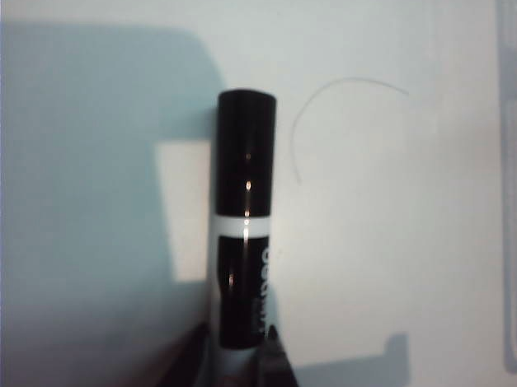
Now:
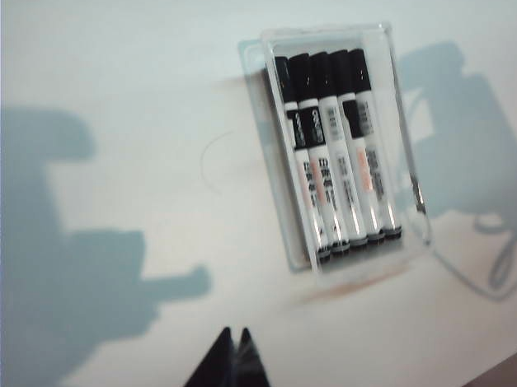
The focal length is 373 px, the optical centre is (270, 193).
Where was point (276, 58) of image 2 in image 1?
out of view
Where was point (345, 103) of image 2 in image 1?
out of view
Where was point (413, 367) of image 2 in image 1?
out of view
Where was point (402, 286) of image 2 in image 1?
out of view
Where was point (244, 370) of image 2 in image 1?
on the gripper
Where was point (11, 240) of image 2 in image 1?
[11, 233]
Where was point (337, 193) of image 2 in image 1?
out of view
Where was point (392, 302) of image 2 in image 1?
out of view
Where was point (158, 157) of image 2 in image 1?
[345, 85]
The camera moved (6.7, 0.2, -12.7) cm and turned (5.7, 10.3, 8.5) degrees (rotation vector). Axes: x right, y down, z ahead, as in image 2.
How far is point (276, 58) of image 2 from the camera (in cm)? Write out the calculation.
Same point in image 1: out of view, so can't triangulate
Depth ≈ 24.1 cm
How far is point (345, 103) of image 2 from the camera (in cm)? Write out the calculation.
Same point in image 1: out of view, so can't triangulate
Depth ≈ 26.3 cm
